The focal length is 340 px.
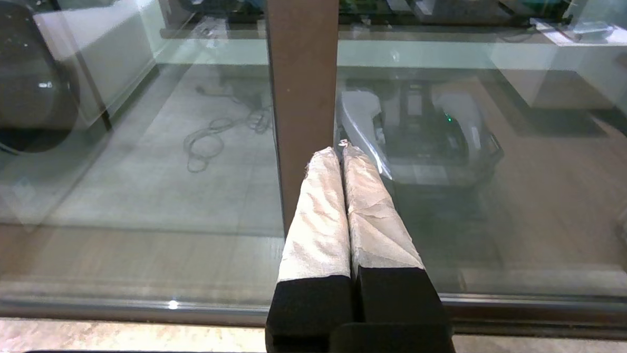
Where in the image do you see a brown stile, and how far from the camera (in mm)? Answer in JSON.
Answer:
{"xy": [302, 88], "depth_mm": 312}

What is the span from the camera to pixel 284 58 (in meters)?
0.292

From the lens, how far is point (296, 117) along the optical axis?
0.335m

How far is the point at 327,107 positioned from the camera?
1.075ft

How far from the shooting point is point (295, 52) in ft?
0.944

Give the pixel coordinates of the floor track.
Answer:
(129, 305)

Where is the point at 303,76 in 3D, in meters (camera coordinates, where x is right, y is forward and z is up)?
(-0.009, 0.304, 0.088)

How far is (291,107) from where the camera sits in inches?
12.82

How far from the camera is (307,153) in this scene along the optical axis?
36.7 centimetres

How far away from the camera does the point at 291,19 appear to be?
0.882 ft

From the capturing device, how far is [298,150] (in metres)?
0.364
